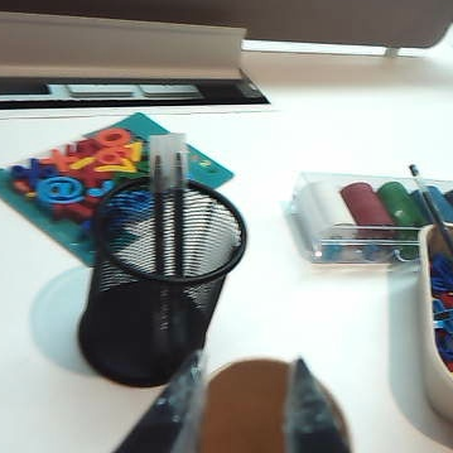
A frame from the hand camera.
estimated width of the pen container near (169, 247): 7.5 cm
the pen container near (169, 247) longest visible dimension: 12.1 cm
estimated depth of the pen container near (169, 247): 36.2 cm
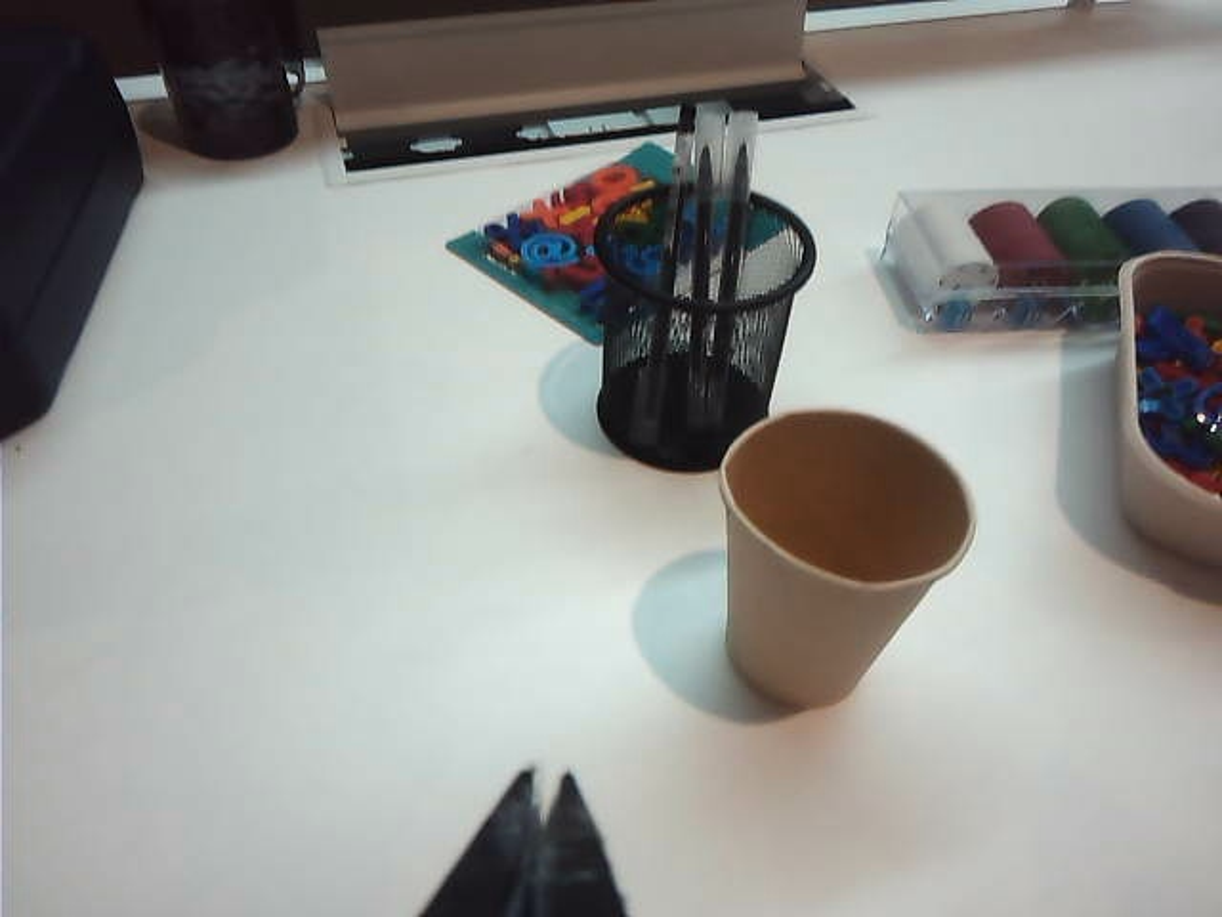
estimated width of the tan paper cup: 7.2 cm
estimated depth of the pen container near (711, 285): 37.9 cm
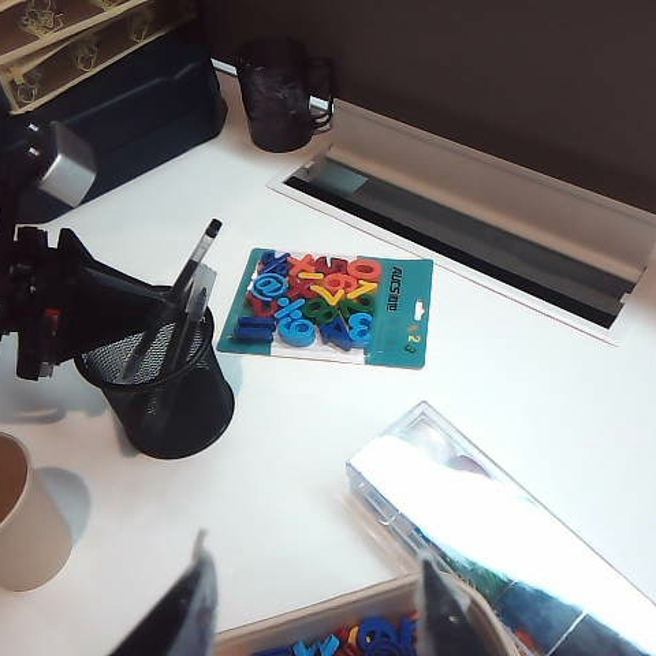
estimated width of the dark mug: 10.1 cm
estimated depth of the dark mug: 65.7 cm
